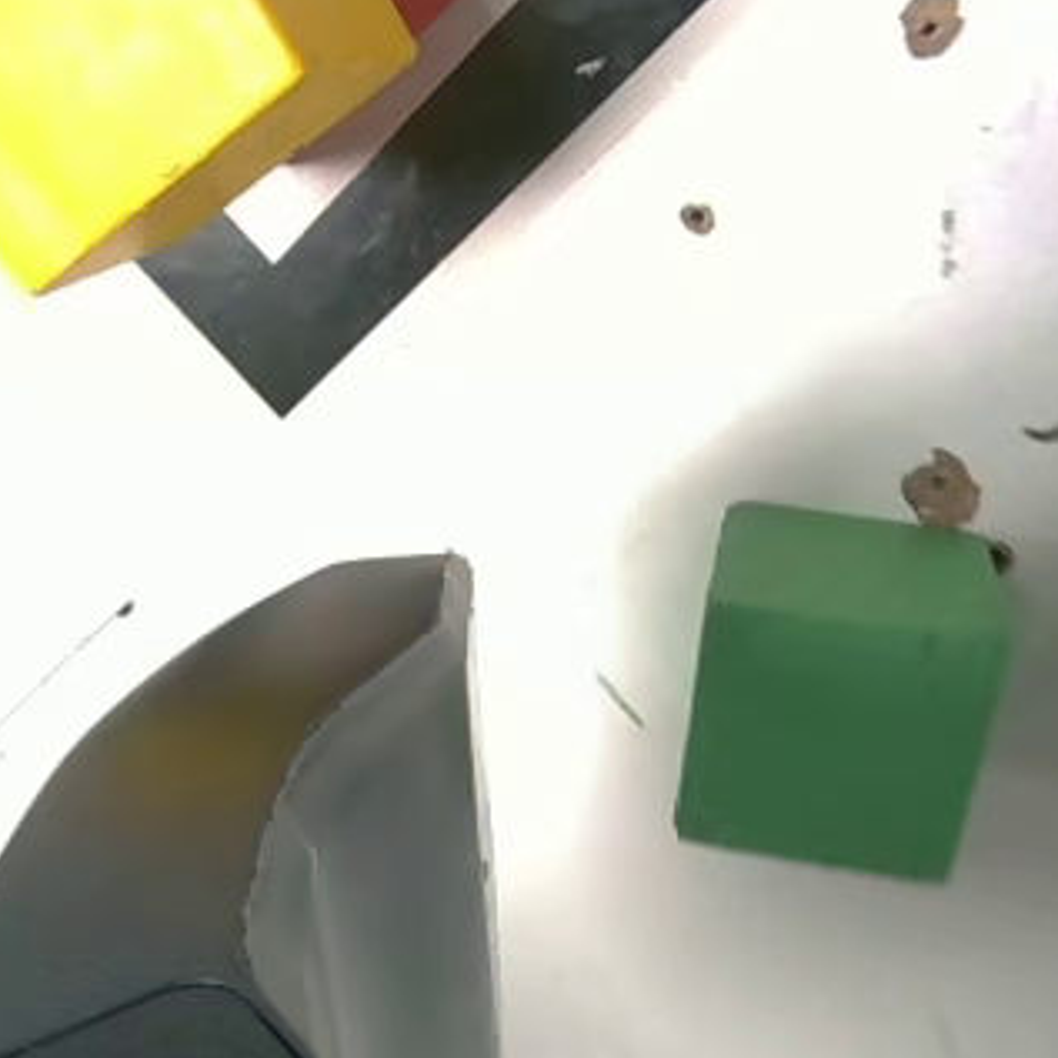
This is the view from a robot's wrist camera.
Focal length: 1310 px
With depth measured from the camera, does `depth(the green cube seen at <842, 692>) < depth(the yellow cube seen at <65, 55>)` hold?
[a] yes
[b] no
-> b
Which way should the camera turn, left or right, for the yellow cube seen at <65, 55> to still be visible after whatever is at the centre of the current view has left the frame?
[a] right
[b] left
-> b
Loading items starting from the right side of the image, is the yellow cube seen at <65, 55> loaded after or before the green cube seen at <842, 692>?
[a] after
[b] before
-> a
